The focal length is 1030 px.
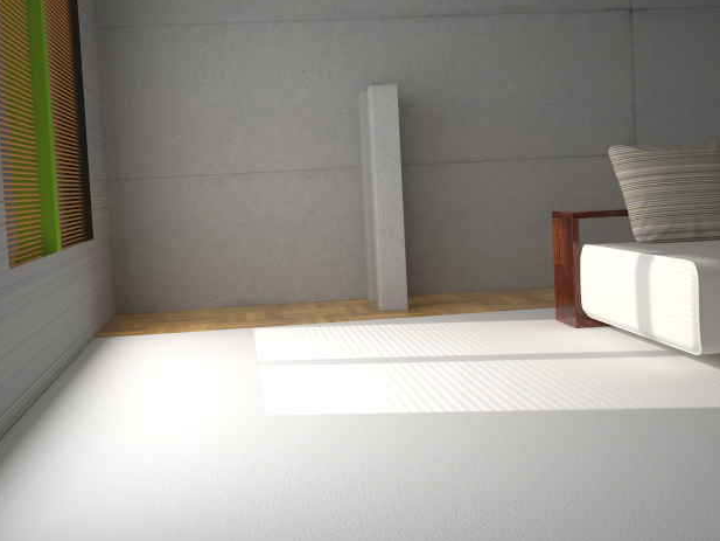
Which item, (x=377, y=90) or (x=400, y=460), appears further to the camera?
(x=377, y=90)

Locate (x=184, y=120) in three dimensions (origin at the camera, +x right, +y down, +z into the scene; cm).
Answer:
(-142, -121, 835)

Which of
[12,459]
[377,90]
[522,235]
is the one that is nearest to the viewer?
[12,459]

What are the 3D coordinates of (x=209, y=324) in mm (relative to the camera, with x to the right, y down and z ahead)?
(-1091, 388, 7470)

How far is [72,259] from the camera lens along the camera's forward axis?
6.30 m

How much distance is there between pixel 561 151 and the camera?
8.76 meters

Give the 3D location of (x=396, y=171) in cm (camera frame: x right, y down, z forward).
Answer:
(27, -74, 764)

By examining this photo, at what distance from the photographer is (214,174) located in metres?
8.41

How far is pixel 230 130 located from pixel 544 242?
2810 mm

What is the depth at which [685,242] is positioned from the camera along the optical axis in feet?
19.9

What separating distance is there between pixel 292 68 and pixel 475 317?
2.72 meters

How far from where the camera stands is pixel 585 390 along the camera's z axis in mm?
4575

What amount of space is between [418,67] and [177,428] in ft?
16.6

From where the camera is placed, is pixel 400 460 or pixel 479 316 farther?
pixel 479 316

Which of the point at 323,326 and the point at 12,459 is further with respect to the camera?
the point at 323,326

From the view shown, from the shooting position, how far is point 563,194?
28.8 feet

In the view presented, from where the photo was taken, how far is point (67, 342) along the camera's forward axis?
5.92m

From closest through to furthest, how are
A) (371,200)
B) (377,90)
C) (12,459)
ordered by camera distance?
(12,459)
(377,90)
(371,200)

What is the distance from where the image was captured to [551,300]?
7833mm

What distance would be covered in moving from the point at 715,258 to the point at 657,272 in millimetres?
341

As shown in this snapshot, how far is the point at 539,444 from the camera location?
3.71m

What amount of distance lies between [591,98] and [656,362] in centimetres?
412

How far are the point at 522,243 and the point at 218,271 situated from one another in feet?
8.43
